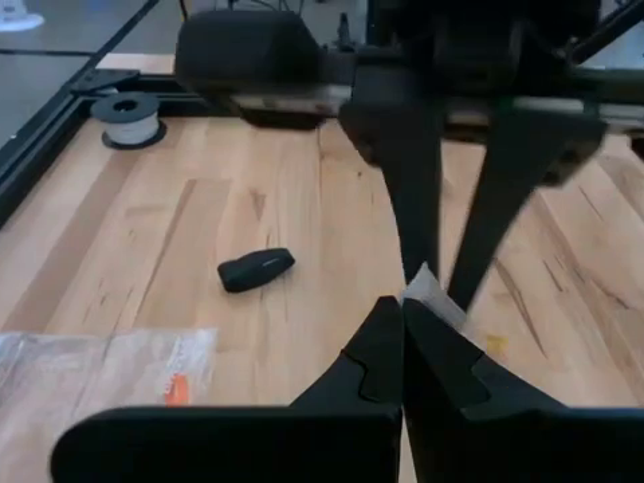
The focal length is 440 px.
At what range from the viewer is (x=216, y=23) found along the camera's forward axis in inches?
5.48

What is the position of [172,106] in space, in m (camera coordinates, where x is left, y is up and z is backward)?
(0.174, 0.158, -0.527)

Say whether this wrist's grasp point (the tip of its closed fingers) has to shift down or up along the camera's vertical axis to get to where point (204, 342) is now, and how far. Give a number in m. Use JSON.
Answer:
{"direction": "down", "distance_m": 0.049}

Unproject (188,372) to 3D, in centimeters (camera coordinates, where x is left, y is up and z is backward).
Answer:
(8.6, -8.5, -28.9)

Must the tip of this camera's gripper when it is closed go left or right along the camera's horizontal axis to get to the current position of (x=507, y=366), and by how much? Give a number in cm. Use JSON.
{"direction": "right", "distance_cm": 10.7}

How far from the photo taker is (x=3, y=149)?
1868mm

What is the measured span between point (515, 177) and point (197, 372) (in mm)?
239

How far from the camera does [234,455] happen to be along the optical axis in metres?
0.036

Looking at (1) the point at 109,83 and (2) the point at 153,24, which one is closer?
(1) the point at 109,83

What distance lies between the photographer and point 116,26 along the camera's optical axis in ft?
9.556

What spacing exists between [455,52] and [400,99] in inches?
0.78

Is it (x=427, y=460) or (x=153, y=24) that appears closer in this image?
(x=427, y=460)

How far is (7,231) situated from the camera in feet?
1.283

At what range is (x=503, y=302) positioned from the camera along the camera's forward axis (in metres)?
0.326

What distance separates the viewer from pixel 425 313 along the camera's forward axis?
93 mm

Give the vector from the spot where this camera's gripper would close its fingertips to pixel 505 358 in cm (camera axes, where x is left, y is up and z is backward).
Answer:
(-10.7, -6.2, -18.3)

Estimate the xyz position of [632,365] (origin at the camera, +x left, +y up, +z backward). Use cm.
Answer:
(-21.8, -8.7, -28.3)

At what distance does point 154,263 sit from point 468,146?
0.350 metres

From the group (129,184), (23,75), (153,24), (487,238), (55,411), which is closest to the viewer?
(487,238)

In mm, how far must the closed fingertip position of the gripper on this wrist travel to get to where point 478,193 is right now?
44

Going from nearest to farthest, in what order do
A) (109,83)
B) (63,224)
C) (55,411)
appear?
(55,411), (63,224), (109,83)

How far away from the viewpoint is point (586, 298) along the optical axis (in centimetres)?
32.6

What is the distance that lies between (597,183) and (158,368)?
448mm

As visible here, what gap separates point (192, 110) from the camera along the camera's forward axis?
1.735ft

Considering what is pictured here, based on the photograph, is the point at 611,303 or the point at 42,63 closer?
the point at 611,303

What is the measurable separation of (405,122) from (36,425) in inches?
10.95

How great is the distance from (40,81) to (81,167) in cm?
232.1
